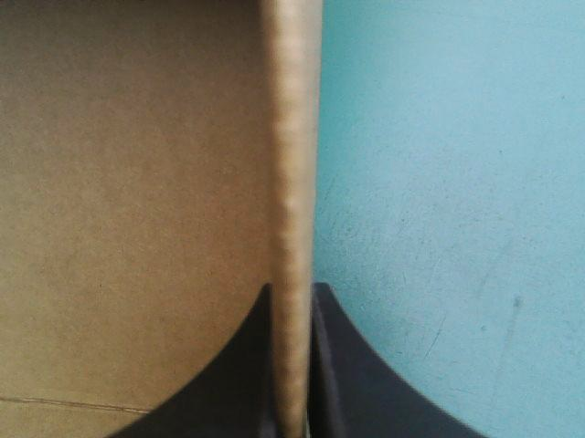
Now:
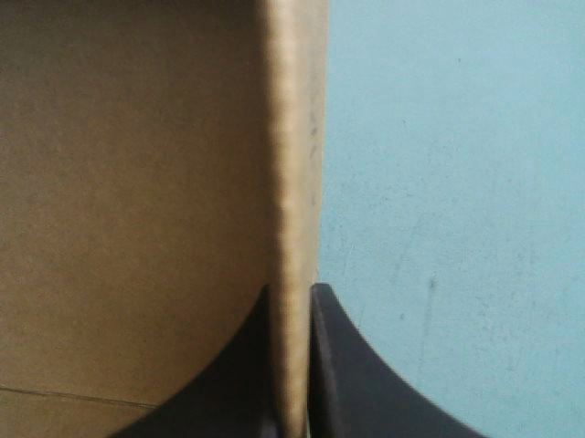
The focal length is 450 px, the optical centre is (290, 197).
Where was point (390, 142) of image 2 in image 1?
[485, 170]
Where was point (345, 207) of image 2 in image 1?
[435, 225]
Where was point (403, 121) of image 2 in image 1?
[499, 152]
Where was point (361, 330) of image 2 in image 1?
[441, 335]
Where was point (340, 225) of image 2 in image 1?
[429, 240]
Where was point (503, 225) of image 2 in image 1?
out of view
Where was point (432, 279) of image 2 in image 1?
[518, 298]
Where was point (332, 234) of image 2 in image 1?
[421, 247]
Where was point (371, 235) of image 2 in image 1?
[458, 252]
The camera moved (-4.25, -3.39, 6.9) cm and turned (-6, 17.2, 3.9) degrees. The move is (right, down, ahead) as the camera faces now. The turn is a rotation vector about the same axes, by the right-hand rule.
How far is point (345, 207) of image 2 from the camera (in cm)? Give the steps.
In image 1: (435, 225)
Lens distortion: small
Without the rotation = (435, 225) rotated by (6, -17.2, -3.9) degrees = (295, 172)
Shift in x = 295 − 345 = -50 px
Pixels from centre = 295 − 290 = 5 px
Depth = (focal length × move right − pixels from centre × move ahead) ÷ shift = (450 × (-4.25) − 5 × 6.9) ÷ (-50) = (-1912.5 − 34.5) ÷ (-50) = -1947 ÷ (-50) = 38.9 cm
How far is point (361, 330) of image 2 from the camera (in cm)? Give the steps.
In image 1: (441, 335)
Lens distortion: small
Without the rotation = (441, 335) rotated by (6, -17.2, -3.9) degrees = (305, 273)
Shift in y = 273 − 330 = -57 px
Pixels from centre = 273 − 197 = 76 px
Depth = (focal length × move down − pixels from centre × move ahead) ÷ shift = (450 × (-3.39) − 76 × 6.9) ÷ (-57) = (-1525.5 − 524.4) ÷ (-57) = -2049.9 ÷ (-57) = 36.0 cm
